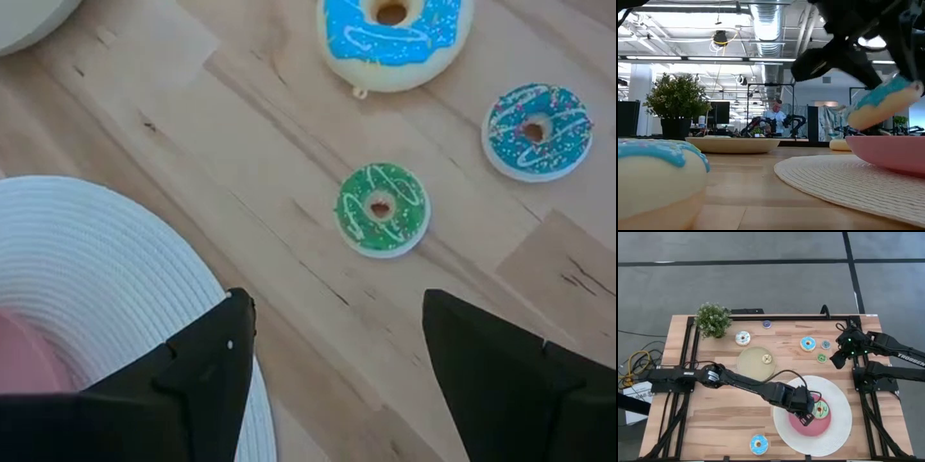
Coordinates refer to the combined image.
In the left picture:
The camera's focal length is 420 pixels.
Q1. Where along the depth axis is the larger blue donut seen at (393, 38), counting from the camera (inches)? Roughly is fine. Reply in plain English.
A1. Roughly 8 inches from the viewpoint.

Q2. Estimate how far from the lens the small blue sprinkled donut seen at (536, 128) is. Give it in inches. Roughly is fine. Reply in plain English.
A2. Looks like 8 inches.

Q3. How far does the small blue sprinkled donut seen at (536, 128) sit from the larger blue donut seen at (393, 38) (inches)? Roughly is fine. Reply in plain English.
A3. 3 inches or so.

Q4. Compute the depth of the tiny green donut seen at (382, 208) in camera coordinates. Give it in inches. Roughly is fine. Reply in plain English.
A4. About 9 inches.

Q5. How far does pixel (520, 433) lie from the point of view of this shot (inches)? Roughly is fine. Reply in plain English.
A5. It's 3 inches away.

